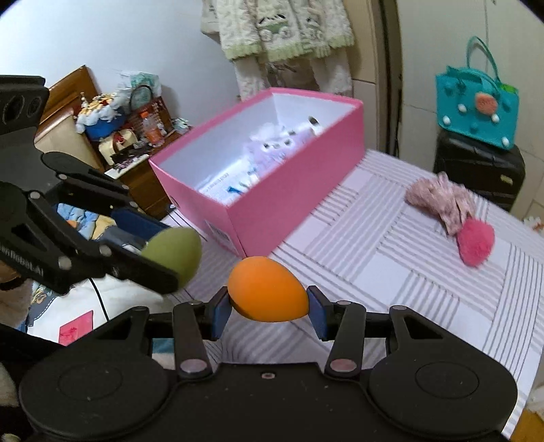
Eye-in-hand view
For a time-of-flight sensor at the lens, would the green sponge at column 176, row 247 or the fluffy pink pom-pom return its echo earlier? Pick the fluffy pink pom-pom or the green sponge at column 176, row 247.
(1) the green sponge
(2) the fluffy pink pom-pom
1
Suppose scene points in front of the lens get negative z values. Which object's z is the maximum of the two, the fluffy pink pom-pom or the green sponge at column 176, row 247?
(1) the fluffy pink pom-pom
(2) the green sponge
2
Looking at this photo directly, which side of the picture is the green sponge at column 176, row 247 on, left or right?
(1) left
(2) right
1
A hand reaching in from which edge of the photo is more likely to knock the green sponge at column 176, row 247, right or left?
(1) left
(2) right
1
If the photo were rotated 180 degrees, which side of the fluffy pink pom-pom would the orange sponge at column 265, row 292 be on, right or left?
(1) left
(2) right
2
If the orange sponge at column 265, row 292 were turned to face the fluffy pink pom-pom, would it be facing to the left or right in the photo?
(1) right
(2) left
1
